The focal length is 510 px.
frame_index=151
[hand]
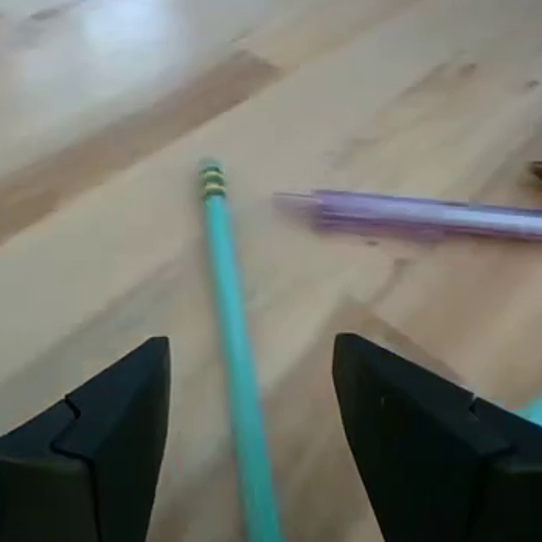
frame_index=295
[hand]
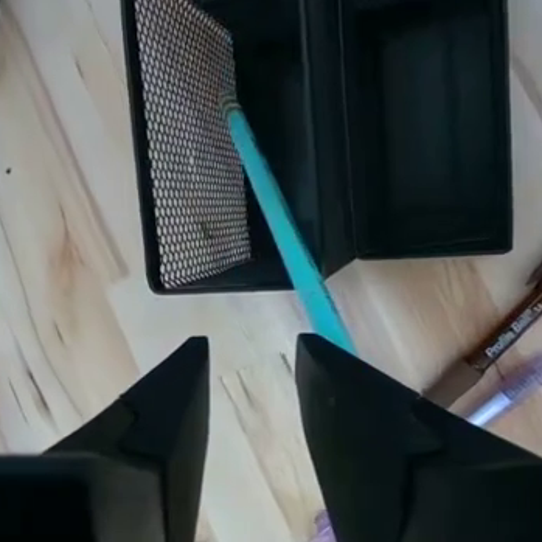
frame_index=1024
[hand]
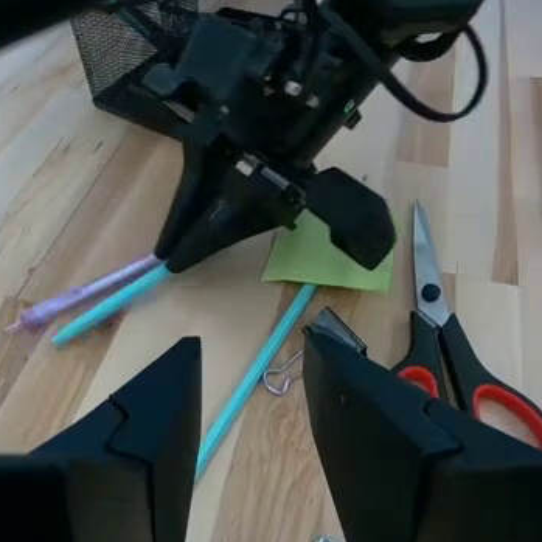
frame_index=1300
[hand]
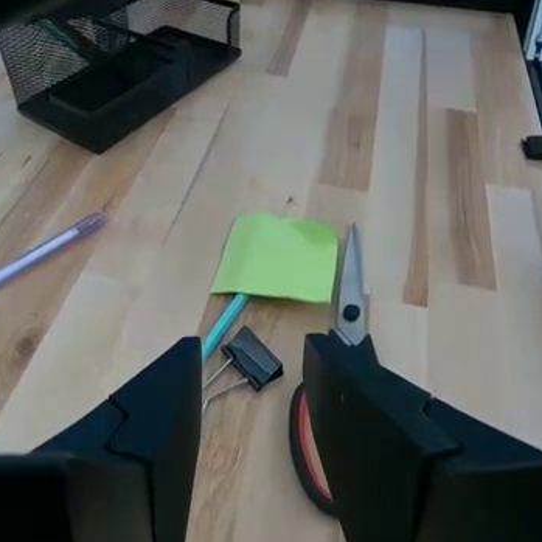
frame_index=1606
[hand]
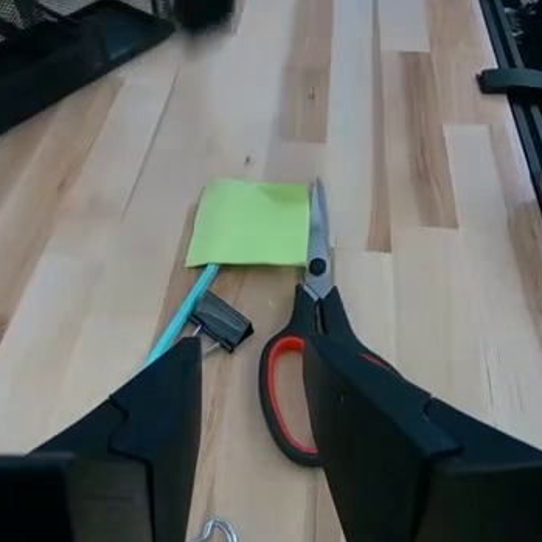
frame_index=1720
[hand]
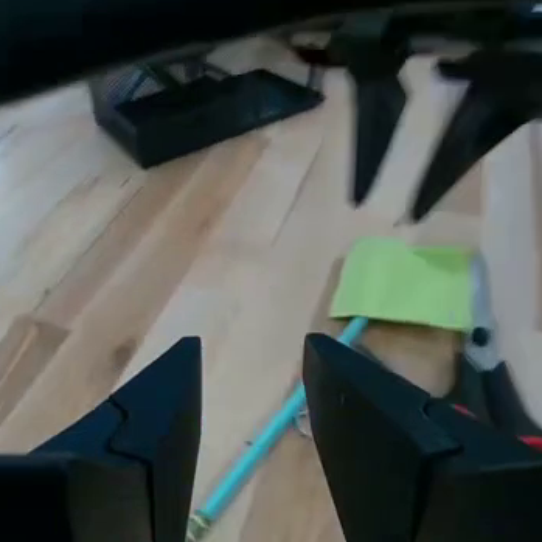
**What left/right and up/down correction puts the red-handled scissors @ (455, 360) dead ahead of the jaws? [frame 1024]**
That's 11.9 cm right and 7.9 cm down.

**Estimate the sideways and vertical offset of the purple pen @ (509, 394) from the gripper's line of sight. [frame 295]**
Approximately 10.9 cm right and 5.9 cm down.

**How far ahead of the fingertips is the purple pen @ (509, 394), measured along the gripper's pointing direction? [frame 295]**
Something like 7.4 cm.

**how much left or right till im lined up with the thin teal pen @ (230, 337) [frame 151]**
About 0.5 cm left.

